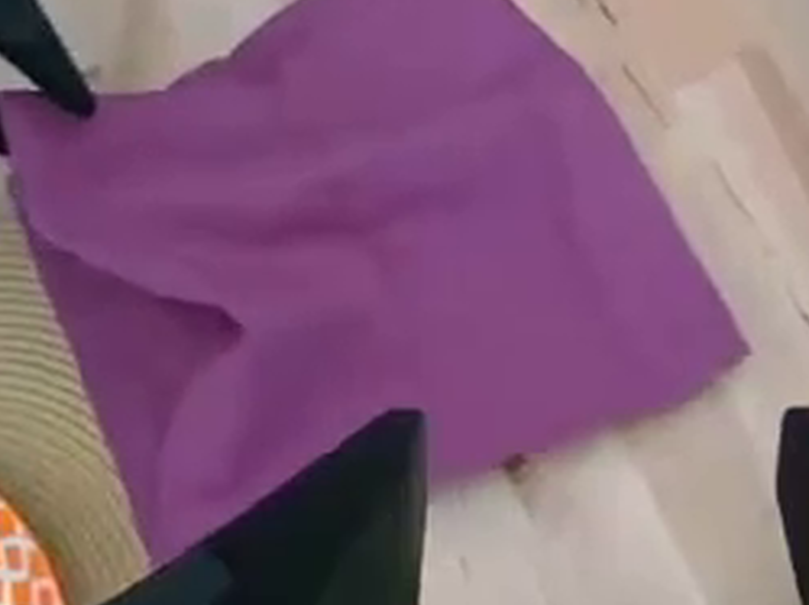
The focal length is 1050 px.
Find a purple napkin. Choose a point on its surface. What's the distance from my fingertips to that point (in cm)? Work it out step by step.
Where the fingertips would meet: pixel (599, 444), depth ≈ 10.9 cm
Purple napkin: pixel (354, 231), depth ≈ 43.7 cm
Ahead = object depth - fingertip depth = 43.7 - 10.9 = 32.8 cm
Right of the fingertips ≈ -7.0 cm
Down from the fingertips ≈ -3.3 cm
Distance = √(ahead² + right² + down²) = √(32.8² + (-7.0)² + (-3.3)²) = 33.7 cm
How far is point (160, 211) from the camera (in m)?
0.43
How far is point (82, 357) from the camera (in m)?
0.43
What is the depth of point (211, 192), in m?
0.44
